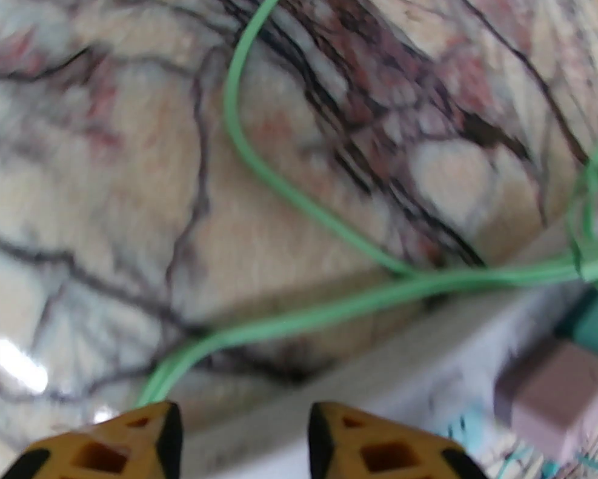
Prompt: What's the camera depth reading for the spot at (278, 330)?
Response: 13.6cm

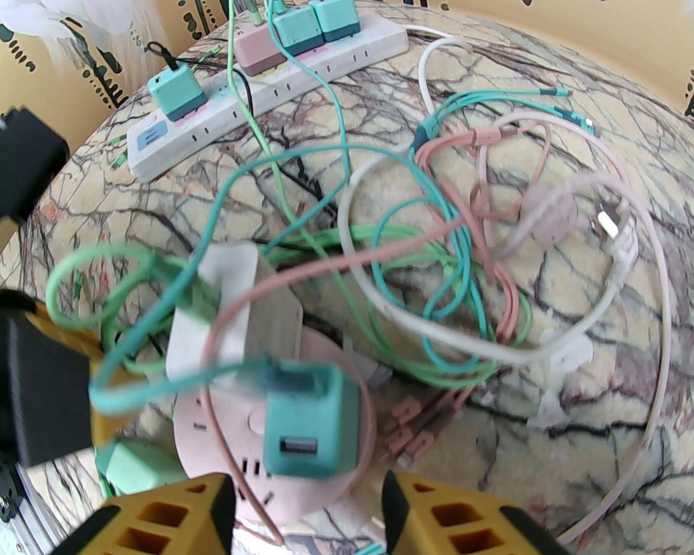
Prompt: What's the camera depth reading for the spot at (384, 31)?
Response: 28.6cm

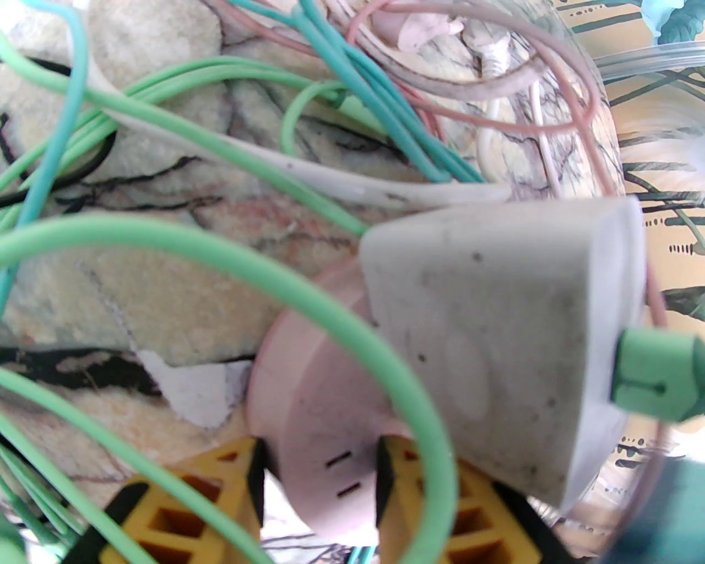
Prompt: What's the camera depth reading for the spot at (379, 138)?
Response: 13.0cm

